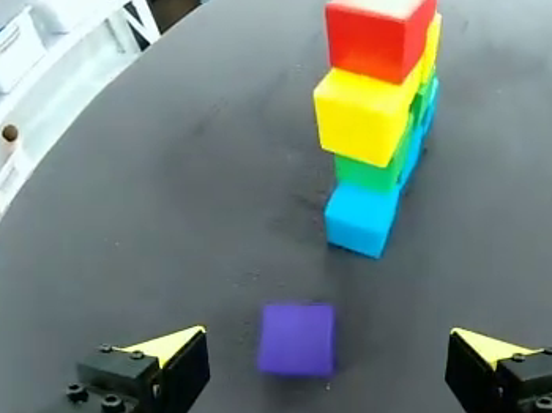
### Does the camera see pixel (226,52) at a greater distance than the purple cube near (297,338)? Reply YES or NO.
YES

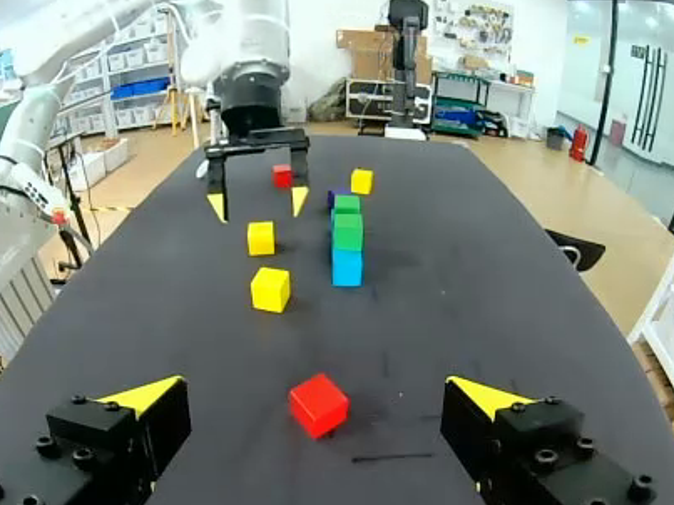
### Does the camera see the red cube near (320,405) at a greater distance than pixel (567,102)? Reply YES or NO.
NO

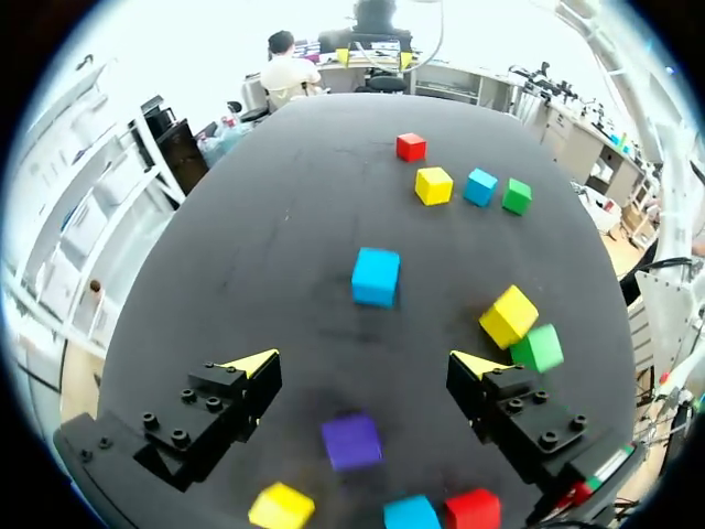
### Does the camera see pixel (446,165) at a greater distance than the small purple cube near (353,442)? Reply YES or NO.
YES

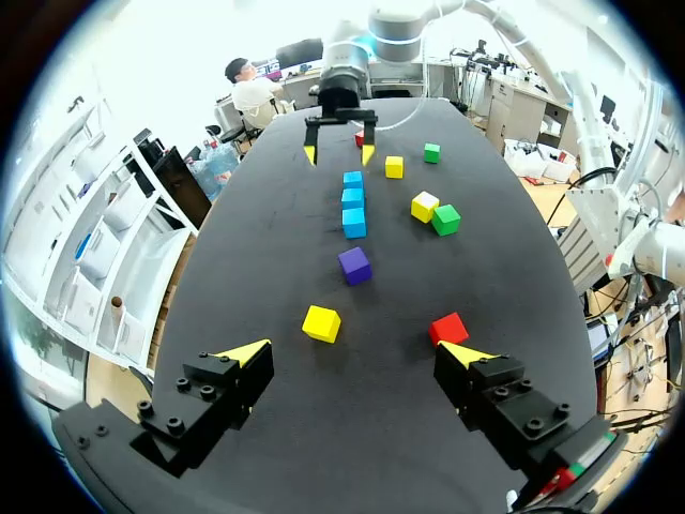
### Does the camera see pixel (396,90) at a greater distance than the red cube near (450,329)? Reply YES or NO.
YES

